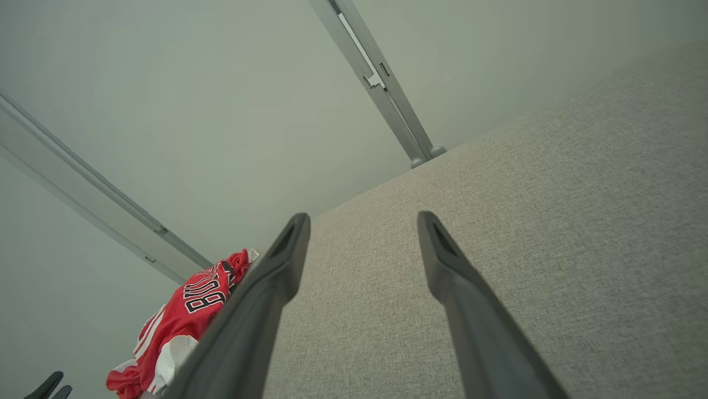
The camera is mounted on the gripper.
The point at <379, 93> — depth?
62.7 centimeters.
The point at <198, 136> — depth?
72.4 centimeters.
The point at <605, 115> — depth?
27.8 centimeters.
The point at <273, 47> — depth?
59.3 centimeters.
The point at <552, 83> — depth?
56.5 centimeters.
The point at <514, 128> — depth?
36.5 centimeters.
